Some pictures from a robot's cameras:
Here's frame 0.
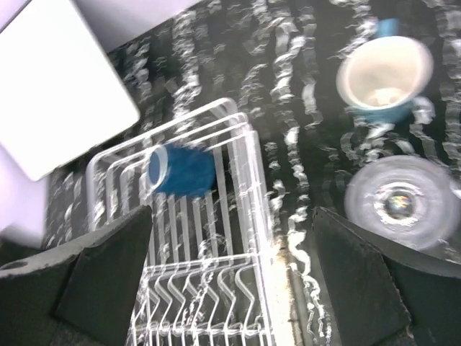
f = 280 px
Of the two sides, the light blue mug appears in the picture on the right.
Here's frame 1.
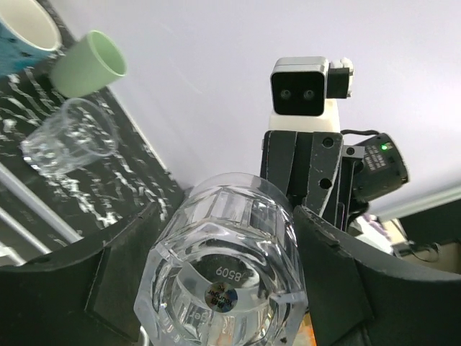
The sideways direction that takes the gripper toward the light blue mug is left.
